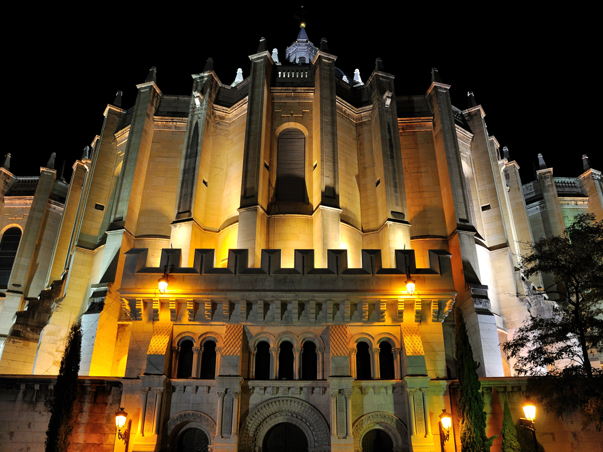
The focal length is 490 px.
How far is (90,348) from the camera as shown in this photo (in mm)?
21225

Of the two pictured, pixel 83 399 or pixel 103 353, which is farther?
pixel 103 353

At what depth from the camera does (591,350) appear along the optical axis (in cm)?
2772

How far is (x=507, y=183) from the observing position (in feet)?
117

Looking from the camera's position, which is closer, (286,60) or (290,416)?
(290,416)

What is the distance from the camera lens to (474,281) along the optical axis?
918 inches

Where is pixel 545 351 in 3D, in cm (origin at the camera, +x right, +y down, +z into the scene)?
(840, 433, 1659)

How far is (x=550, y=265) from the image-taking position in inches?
683

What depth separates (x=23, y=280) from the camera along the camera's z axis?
34.3 meters

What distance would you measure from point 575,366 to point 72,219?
30592 millimetres

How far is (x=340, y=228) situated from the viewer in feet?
80.2

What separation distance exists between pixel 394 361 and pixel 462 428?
324cm

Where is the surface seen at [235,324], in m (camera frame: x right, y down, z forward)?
(-2.43, 3.61, 17.95)

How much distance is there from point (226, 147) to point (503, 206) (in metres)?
18.4

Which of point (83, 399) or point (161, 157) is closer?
point (83, 399)

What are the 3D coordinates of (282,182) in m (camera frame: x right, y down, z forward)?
(-1.02, -2.35, 26.32)

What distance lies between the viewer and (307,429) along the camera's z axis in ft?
54.4

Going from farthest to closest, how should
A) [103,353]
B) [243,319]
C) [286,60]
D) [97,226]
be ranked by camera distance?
[286,60] > [97,226] > [103,353] > [243,319]

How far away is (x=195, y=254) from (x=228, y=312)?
8.47 feet

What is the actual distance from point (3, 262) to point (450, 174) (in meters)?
32.6

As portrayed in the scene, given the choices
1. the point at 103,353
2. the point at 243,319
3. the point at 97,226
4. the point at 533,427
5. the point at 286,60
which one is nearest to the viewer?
the point at 533,427

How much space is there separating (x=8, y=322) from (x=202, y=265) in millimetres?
21458

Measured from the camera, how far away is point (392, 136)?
26.9 metres
